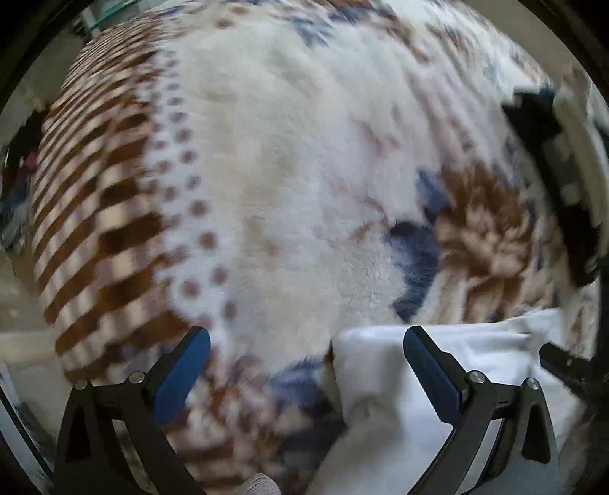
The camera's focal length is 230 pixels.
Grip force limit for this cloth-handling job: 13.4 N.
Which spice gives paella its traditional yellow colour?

Saffron

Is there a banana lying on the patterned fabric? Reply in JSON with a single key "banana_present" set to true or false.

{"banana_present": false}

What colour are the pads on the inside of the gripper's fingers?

Dark blue

What's the straight distance from pixel (280,280) over to the blanket at (286,171) in cm? Answer in JSON.

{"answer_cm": 6.6}

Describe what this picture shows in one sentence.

A gripper with two dark fingers is held over a bed-like surface covered in patterned fabric with flowers, checks and dots, with a crumpled white cloth at one of the fingers.

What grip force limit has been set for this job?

The grip force limit is set at 13.4 N.

Would pixel (206,315) be more than 6 centimetres from the camera in this shot? Answer in JSON.

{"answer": true}

